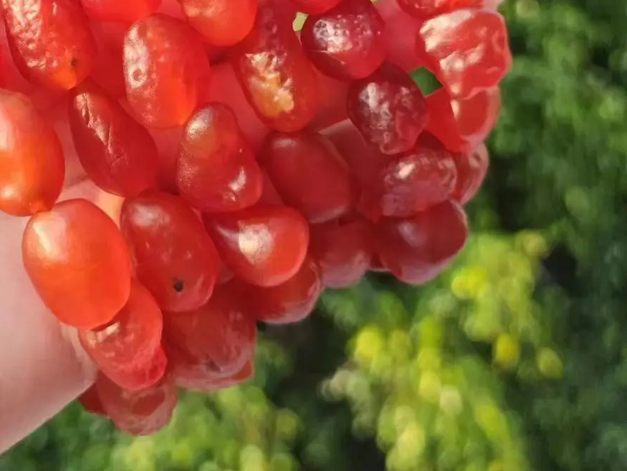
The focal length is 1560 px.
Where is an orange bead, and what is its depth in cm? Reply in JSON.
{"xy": [277, 72], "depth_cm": 24.1}
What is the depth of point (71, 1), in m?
0.238
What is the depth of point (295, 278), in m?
0.243
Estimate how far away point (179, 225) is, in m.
0.235
